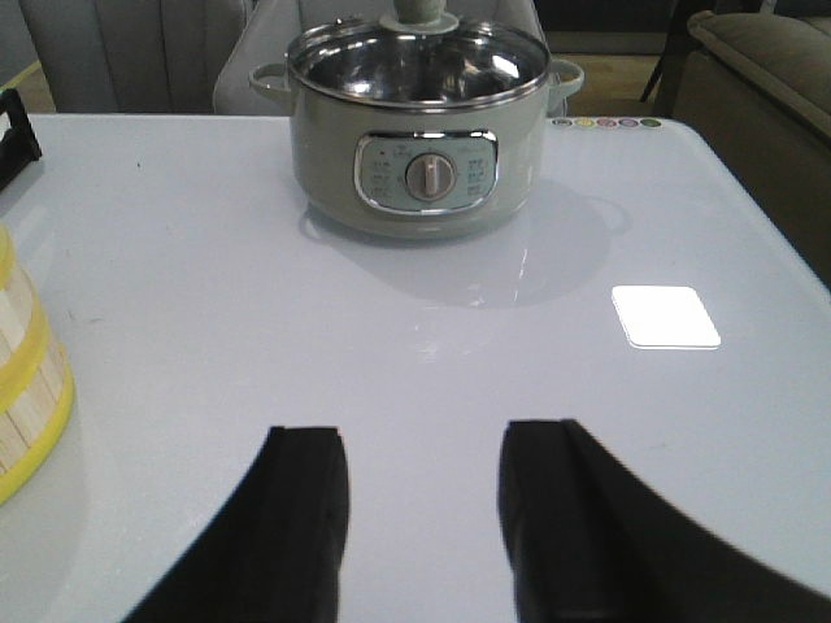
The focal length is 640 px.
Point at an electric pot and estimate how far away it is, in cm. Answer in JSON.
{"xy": [420, 116], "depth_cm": 50.0}
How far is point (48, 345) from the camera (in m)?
0.41
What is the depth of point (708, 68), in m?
1.48
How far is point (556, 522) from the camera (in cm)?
8.8
